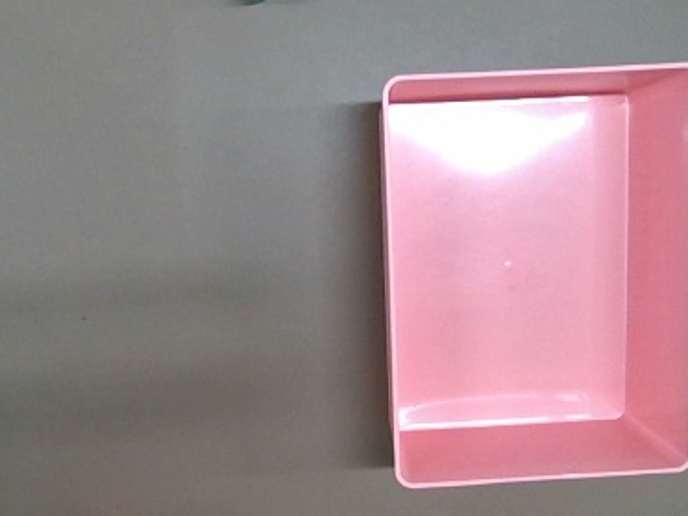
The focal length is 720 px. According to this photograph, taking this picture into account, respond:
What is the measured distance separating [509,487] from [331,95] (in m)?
0.401

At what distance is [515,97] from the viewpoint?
638 mm

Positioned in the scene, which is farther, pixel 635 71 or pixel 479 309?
pixel 479 309

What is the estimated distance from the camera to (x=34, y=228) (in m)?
0.628

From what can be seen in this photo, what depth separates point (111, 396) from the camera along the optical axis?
2.132 feet

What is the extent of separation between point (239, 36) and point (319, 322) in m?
0.263

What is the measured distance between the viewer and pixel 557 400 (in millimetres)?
675

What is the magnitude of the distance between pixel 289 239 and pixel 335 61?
16.1 cm

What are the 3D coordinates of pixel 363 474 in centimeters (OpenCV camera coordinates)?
(1.8, 20.4, 67.3)

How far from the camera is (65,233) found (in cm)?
63.0

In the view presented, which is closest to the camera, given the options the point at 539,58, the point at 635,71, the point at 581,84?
the point at 635,71

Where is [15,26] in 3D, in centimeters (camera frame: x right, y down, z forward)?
(-28.5, -20.1, 60.7)

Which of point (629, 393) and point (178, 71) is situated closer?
point (178, 71)

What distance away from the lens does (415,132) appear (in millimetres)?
638

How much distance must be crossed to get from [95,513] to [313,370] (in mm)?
250

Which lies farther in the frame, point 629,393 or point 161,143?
point 629,393

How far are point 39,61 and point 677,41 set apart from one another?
55.8 cm

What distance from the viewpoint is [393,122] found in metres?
0.635

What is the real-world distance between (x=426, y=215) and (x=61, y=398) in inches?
14.75

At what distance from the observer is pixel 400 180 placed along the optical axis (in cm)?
64.2

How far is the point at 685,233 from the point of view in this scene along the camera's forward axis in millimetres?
582

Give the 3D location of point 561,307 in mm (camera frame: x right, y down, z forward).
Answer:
(198, 46, 665)

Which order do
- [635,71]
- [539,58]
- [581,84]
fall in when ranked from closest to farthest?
[635,71]
[581,84]
[539,58]
